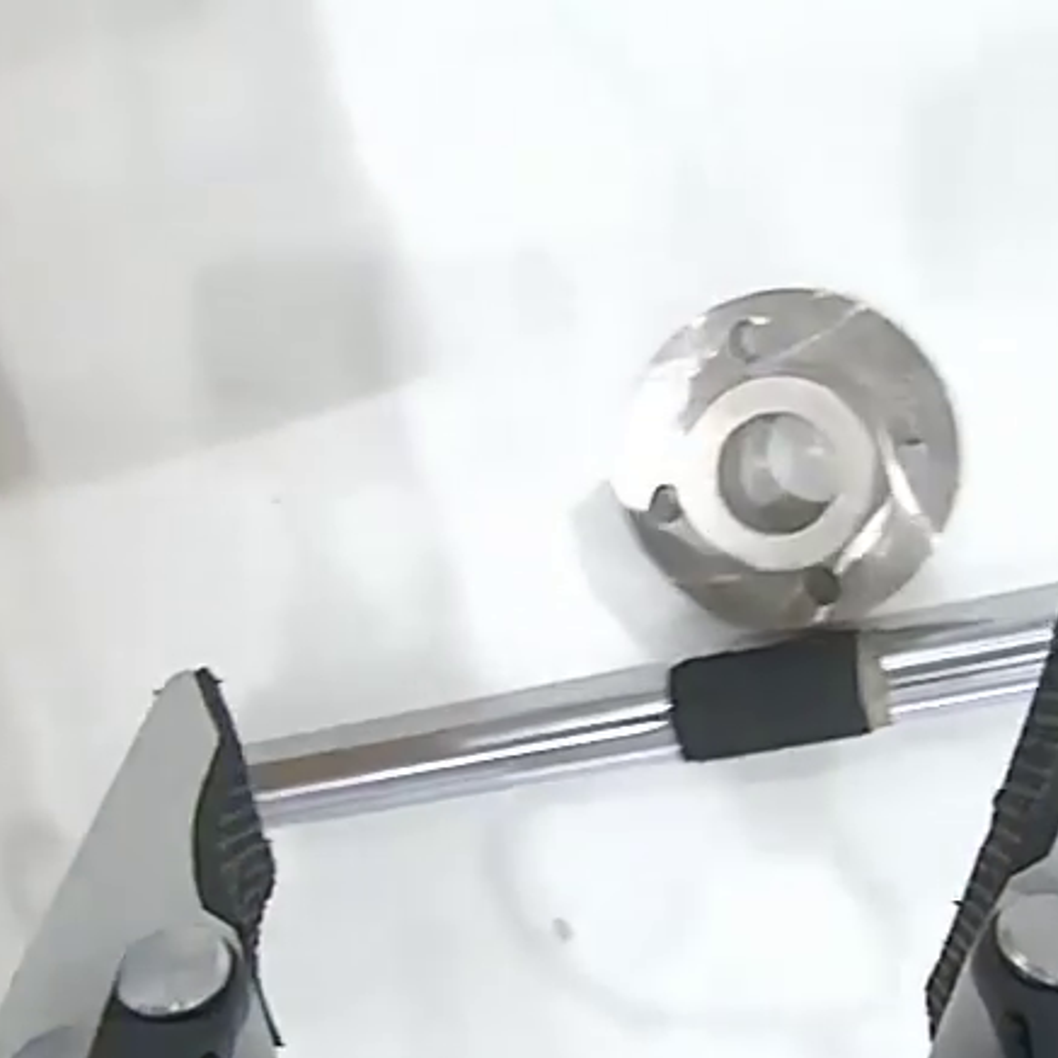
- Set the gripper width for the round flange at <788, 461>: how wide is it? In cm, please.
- roughly 5.8 cm
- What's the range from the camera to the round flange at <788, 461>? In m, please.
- That's 0.188 m.
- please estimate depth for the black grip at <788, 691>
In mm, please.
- The camera is 195 mm from the black grip at <788, 691>.
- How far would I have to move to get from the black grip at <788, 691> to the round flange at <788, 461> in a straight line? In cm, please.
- Around 3.8 cm, point to point.
